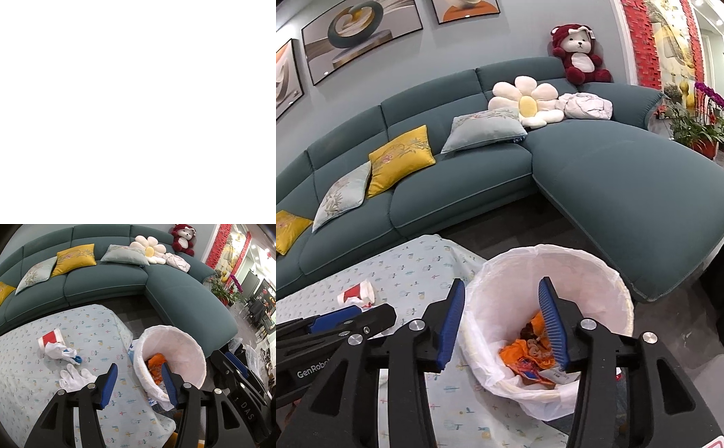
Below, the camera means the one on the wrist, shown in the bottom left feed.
Operator: Identify whichever of the paper cup at pixel (50, 339) and the bin at pixel (195, 345) lies farther from the camera.
Robot: Of the paper cup at pixel (50, 339) and the bin at pixel (195, 345), the one farther from the camera is the bin.
Operator: Identify whichever of the spot at (142, 389) and the spot at (65, 339) lies farther from the camera.
Robot: Of the spot at (142, 389) and the spot at (65, 339), the one farther from the camera is the spot at (65, 339).
Operator: Identify whichever of the spot at (153, 327) and the spot at (80, 260) lies farther from the camera.
Robot: Of the spot at (153, 327) and the spot at (80, 260), the one farther from the camera is the spot at (80, 260).
Operator: Identify whichever of the spot at (54, 349) and the spot at (222, 385) lies farther from the camera.
Robot: Of the spot at (54, 349) and the spot at (222, 385), the one farther from the camera is the spot at (222, 385).
Operator: How far does the spot at (148, 383) lie from the point of view of this shot, in cm? A rough figure will do.
Robot: In camera coordinates, the spot at (148, 383) has a depth of 25 centimetres.
